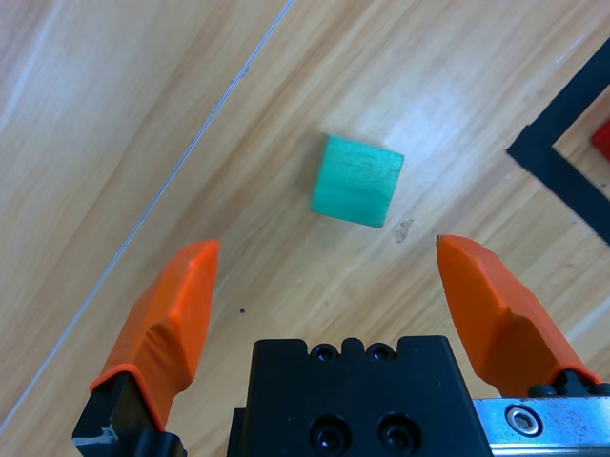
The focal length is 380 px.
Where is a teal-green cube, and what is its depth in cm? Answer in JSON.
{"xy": [358, 171], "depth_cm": 19.3}
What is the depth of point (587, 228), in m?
0.244
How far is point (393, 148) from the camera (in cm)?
22.9
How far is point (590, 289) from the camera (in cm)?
25.6
